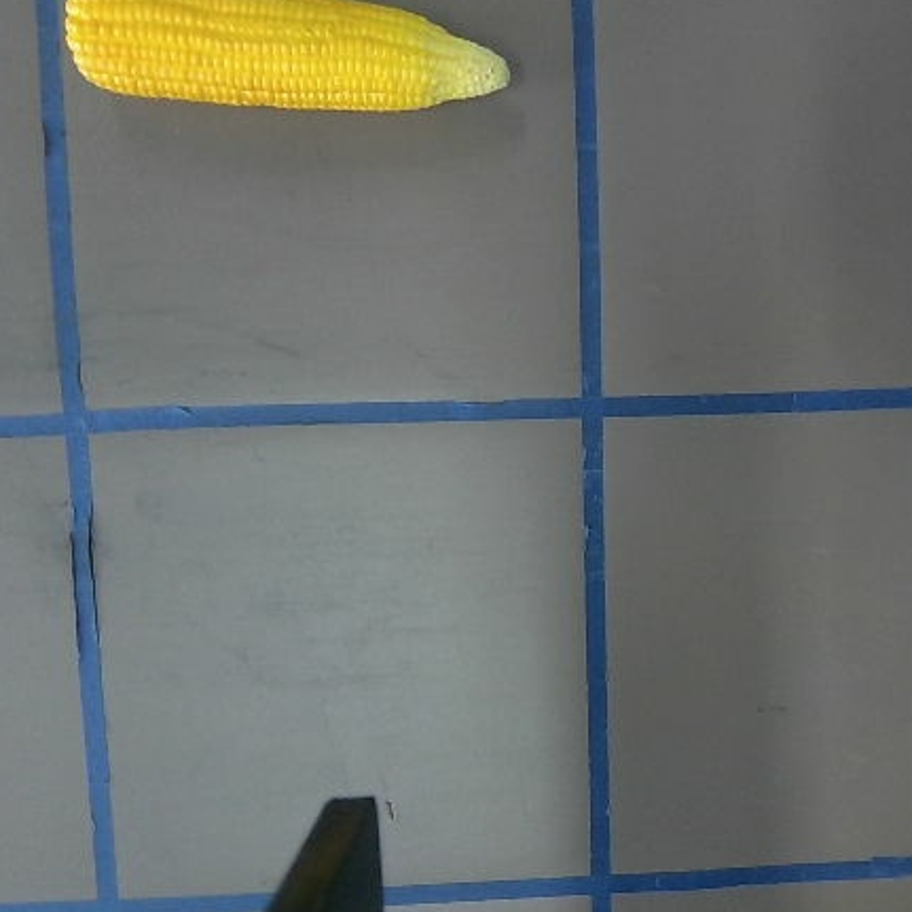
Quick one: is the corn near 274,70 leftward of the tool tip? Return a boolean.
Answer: true
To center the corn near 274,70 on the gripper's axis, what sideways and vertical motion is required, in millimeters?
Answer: 146 to the left and 194 up
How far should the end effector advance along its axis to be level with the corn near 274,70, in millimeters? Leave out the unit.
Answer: 267
